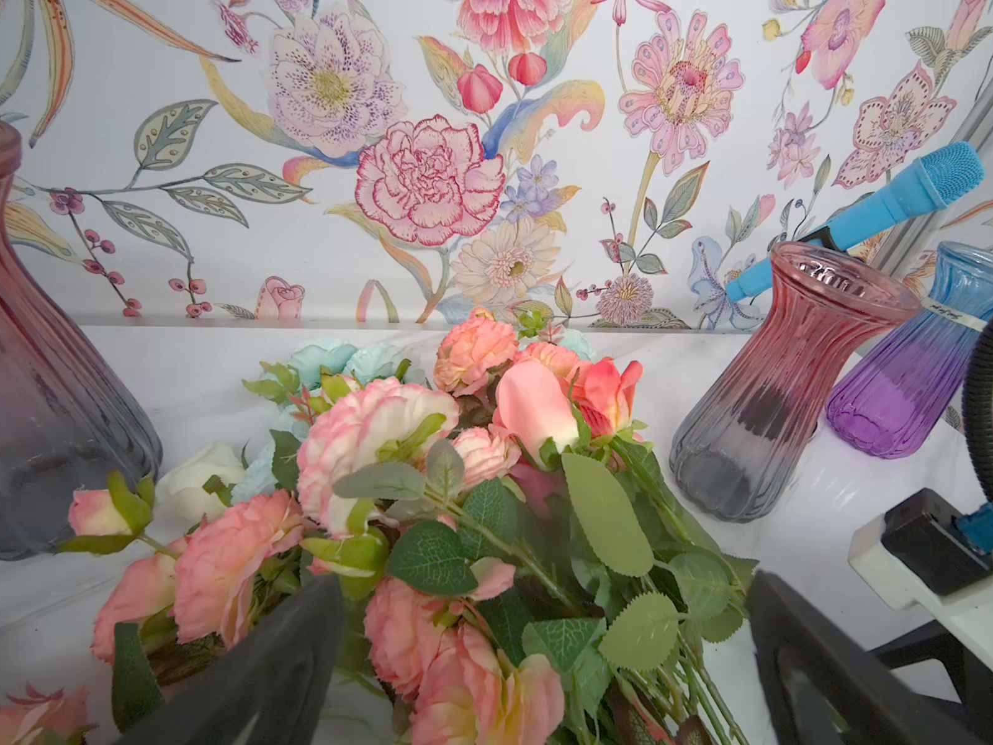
From the camera's view, to reach the coral rose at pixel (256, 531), which way must the vase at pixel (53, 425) travel horizontally?
Answer: right
Will moving the gripper forward by 5.3 inches overshoot the coral rose at the fingertips? (yes/no)
Answer: yes
Assess: does a 3 inches forward motion of the gripper leave the fingertips short of the vase? (yes/no)
Answer: yes
